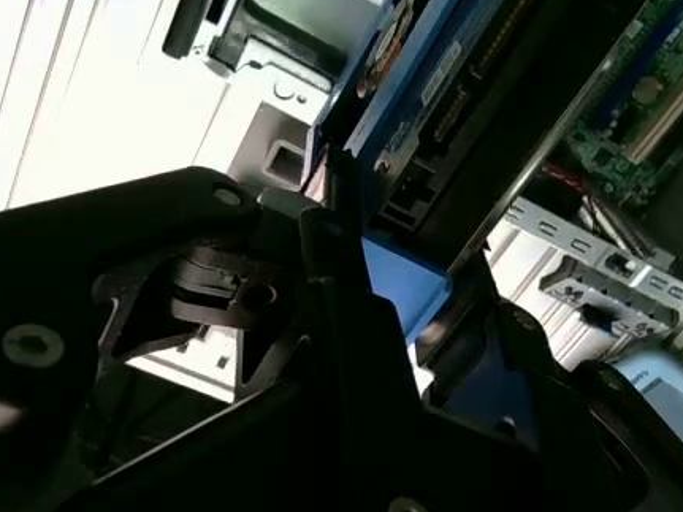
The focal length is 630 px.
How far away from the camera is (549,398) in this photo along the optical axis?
96 mm

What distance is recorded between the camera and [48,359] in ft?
0.22

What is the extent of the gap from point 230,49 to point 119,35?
0.668 ft

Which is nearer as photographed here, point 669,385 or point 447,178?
point 447,178

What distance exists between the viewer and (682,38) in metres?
0.42

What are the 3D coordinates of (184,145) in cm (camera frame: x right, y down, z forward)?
(-12.1, -8.6, 48.8)

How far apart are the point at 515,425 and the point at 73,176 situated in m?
0.48

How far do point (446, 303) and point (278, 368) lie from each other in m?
0.05

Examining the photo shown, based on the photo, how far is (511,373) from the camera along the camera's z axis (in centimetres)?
10.5

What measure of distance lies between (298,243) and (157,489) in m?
0.06

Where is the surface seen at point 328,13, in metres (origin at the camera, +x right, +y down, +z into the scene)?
(-0.006, -0.110, 0.286)

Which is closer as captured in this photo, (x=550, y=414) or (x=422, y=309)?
(x=550, y=414)

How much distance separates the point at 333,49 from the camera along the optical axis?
0.962 ft

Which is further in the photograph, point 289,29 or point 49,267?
point 289,29

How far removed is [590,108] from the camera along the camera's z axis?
0.45 meters

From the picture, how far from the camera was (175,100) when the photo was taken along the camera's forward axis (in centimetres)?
46.9

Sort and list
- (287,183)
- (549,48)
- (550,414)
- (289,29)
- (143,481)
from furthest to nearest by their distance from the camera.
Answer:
(287,183) > (289,29) > (549,48) > (550,414) > (143,481)

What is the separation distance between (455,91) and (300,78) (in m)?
0.18

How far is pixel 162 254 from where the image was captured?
0.306 ft

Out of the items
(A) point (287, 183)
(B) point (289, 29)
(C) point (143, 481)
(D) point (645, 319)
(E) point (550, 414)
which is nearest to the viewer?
(C) point (143, 481)

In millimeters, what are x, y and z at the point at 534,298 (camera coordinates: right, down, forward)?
(174, 39, 560)

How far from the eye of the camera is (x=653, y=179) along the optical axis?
47.7 cm

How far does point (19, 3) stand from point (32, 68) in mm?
45
